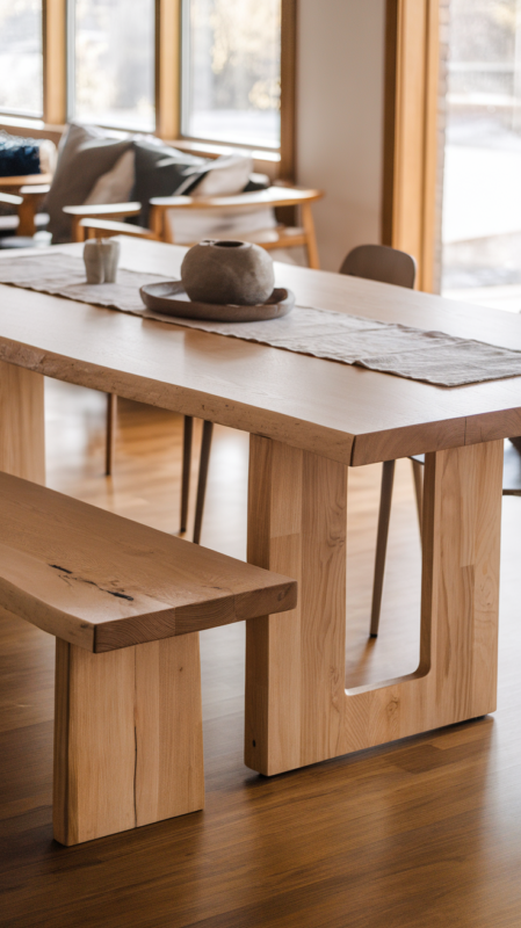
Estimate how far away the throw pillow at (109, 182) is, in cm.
569.9
